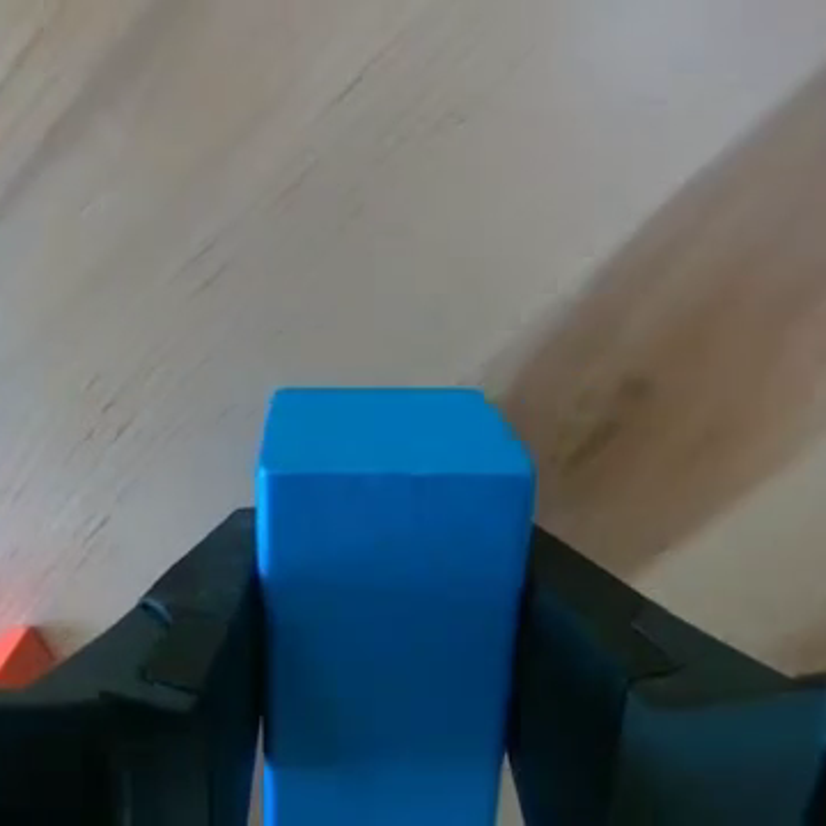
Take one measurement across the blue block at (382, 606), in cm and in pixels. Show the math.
Real span ≈ 2.8 cm
Edge pixels: (265, 606), (519, 606)
Span in the image = 519 - 265 = 254 px
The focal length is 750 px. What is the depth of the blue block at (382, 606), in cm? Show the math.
Distance from the camera = focal length · real span / span in the image = 750 · 2.8 / 254 = 8.3 cm
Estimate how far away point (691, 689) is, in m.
0.060
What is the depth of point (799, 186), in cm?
10.2
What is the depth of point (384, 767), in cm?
8.7
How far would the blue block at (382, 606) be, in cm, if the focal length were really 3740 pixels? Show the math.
Distance from the camera = focal length · real span / span in the image = 3740 · 2.8 / 254 = 41.2 cm
